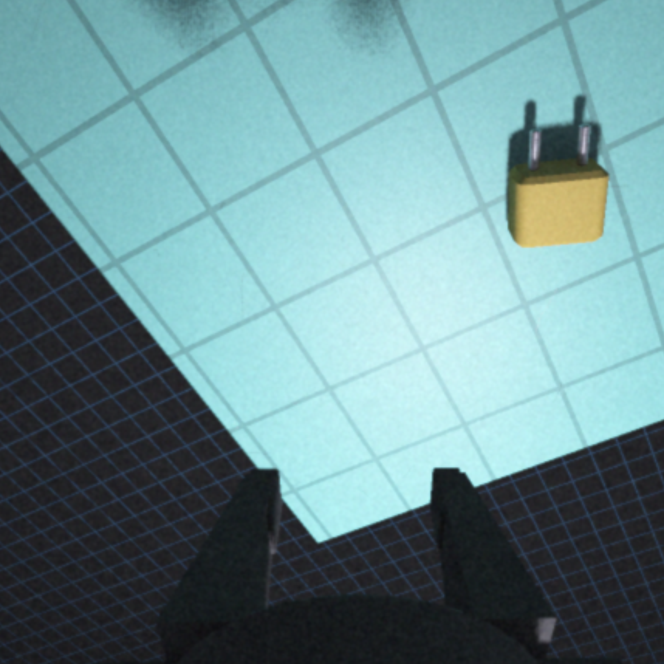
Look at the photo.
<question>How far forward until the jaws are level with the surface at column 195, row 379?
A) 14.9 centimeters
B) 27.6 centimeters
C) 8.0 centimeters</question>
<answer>A</answer>
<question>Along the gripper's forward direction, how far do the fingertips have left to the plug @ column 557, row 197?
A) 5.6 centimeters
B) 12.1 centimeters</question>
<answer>B</answer>
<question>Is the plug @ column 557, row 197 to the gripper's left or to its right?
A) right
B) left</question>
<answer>A</answer>
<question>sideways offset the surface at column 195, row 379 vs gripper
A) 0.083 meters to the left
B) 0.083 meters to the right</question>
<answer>A</answer>
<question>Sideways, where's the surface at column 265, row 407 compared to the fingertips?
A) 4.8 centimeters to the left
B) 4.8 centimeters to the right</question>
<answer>A</answer>
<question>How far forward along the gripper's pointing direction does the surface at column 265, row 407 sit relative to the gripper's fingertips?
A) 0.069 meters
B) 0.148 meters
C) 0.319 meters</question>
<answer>B</answer>
